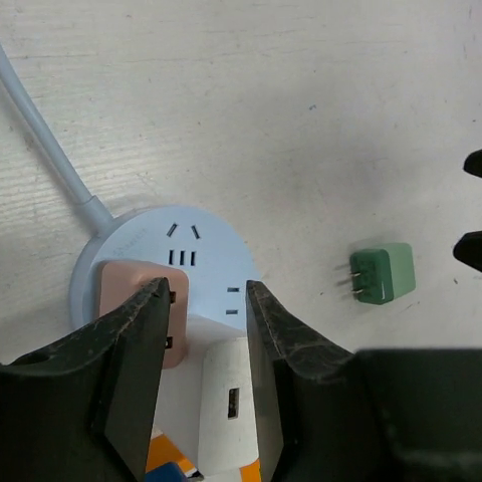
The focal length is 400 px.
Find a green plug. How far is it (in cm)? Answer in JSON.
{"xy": [382, 268], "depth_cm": 29.3}
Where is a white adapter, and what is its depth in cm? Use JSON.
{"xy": [205, 391], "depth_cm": 15.1}
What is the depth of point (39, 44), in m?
0.199
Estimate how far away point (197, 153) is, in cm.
24.4
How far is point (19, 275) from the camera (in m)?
0.196
